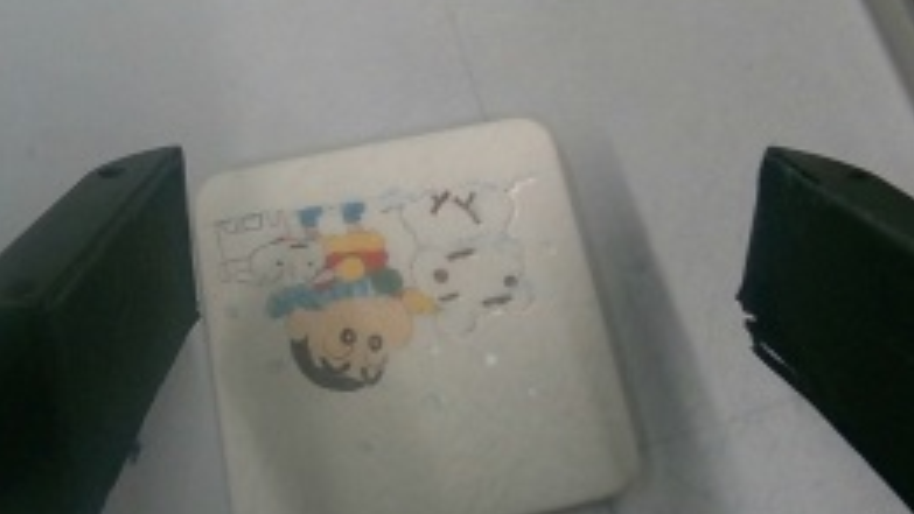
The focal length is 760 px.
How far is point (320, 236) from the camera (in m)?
0.116
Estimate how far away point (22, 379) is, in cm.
6.1
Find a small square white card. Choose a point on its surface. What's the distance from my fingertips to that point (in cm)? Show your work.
Where the fingertips would meet: at (461, 193), depth: about 11.2 cm
Small square white card: at (421, 393), depth: about 10.9 cm
Ahead = object depth - fingertip depth = 10.9 - 11.2 = -0.3 cm
Right of the fingertips: about -0.6 cm
Down from the fingertips: about 2.9 cm
Distance = sqrt(ahead^2 + right^2 + down^2) = sqrt((-0.3)^2 + (-0.6)^2 + 2.9^2) = 3.0 cm
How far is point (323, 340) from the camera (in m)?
0.111
